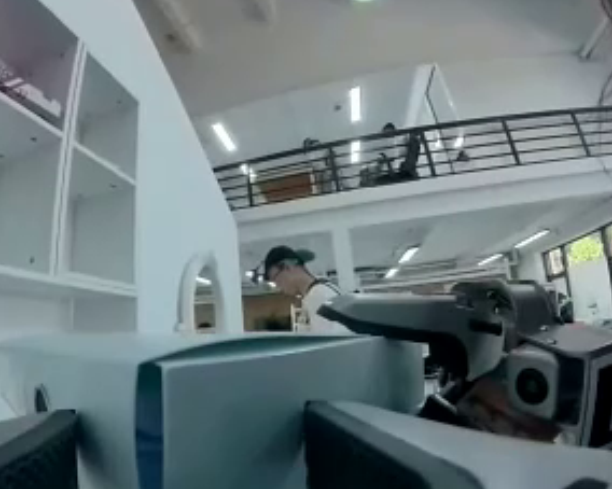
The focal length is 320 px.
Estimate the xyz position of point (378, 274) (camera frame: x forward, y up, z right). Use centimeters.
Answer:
(660.8, -57.6, 141.0)

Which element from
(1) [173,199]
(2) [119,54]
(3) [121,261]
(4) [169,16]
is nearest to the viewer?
(3) [121,261]

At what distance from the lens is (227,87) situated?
511.5cm

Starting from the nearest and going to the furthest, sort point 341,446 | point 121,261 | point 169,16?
point 341,446
point 121,261
point 169,16

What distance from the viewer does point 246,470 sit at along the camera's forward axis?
0.251 feet

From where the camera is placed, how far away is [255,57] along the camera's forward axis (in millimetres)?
5088

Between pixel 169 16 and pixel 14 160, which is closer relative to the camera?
pixel 14 160

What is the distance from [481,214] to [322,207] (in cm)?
234.6

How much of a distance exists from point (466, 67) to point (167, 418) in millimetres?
7055

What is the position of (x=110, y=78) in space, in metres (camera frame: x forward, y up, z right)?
(0.770, 0.503, -0.530)

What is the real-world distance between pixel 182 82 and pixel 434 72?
449.4 centimetres

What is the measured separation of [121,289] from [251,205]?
4243mm

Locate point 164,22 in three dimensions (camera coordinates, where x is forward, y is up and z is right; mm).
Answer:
(4214, 3552, -1941)

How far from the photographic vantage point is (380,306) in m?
0.19

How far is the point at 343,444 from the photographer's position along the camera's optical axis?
0.08m

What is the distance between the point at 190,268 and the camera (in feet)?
5.45

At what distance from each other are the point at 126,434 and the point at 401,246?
6.28 meters

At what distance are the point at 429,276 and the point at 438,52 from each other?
4.02 meters

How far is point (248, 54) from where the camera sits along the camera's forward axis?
507.6 centimetres

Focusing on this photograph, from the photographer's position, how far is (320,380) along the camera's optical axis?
0.10 meters

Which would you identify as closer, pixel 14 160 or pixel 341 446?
pixel 341 446

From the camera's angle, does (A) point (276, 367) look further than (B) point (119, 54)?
No

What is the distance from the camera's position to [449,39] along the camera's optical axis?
5.12 metres
